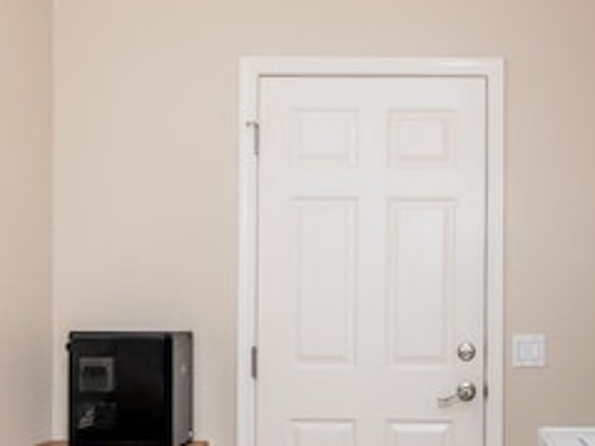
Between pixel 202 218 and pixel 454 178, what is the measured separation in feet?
3.03

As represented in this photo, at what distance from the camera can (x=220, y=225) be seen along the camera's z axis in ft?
8.57

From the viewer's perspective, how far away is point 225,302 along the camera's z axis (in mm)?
2570

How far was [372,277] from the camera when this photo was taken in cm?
246

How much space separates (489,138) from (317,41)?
714 millimetres

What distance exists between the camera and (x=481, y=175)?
2423 millimetres

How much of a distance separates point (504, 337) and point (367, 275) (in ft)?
1.79

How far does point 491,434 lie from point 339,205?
100 centimetres

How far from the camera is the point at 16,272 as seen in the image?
2.52 m

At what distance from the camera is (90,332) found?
247 centimetres

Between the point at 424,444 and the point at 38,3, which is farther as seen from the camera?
the point at 38,3

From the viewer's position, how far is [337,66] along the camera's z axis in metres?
2.58

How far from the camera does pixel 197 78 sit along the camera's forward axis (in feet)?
8.87

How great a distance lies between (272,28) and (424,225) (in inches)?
35.4

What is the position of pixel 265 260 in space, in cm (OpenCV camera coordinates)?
(-9, 15, 256)

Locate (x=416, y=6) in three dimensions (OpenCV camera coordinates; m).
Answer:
(0.46, -0.78, 2.56)

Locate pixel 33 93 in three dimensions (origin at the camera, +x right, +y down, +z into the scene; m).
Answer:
(-0.85, -0.42, 2.70)

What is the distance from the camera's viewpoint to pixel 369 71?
256 cm

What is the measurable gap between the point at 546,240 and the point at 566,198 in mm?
171
